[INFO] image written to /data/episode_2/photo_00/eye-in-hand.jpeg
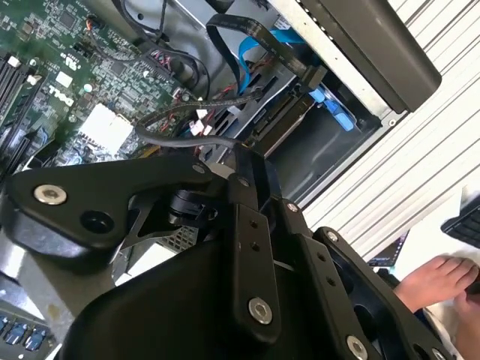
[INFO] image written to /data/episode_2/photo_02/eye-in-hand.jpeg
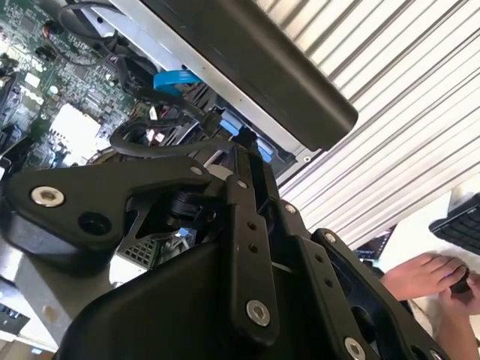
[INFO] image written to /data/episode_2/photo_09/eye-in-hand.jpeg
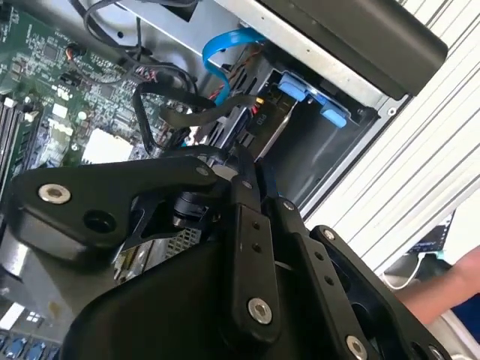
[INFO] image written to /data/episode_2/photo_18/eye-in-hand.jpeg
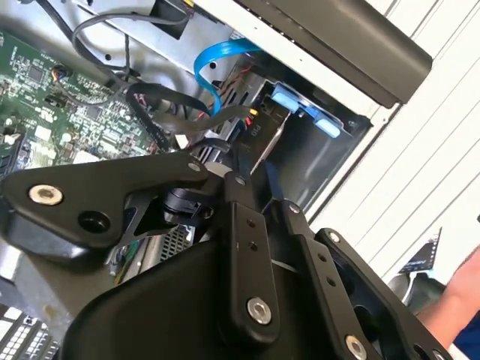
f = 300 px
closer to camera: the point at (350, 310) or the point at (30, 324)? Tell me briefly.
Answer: The point at (350, 310) is the nearer one.
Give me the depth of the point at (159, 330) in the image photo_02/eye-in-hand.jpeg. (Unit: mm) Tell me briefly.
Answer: Its depth is about 61 mm.
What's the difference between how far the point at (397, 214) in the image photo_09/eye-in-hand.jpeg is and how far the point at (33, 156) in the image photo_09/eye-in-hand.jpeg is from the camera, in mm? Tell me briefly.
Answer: The gap is 80 mm.
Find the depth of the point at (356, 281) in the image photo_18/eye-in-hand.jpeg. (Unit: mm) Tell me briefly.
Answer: It's about 104 mm away.
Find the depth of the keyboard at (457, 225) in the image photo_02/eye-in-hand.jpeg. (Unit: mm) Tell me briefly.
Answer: 557 mm from the camera.
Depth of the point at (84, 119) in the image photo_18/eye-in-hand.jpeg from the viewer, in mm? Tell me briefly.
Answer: 303 mm, roughly.
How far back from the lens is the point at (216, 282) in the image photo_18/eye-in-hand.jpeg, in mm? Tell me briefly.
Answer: Somewhere near 79 mm.
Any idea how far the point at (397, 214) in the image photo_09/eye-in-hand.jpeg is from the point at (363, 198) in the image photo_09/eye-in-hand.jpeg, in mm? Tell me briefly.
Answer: About 60 mm apart.
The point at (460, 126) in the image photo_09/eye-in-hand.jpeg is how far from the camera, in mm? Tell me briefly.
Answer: That's 353 mm.
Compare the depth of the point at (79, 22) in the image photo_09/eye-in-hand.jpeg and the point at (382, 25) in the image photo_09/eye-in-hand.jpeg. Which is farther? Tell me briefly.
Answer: The point at (79, 22) in the image photo_09/eye-in-hand.jpeg is farther.
